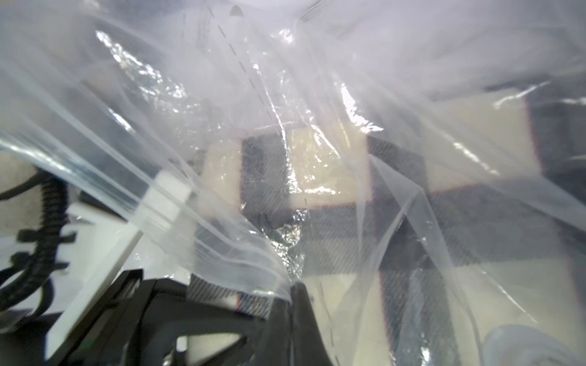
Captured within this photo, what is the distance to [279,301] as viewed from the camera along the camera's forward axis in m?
0.081

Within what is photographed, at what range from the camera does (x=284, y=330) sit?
69 mm

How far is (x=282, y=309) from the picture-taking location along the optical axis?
3.03 inches

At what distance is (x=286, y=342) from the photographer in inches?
2.57

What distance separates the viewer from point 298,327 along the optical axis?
0.069m
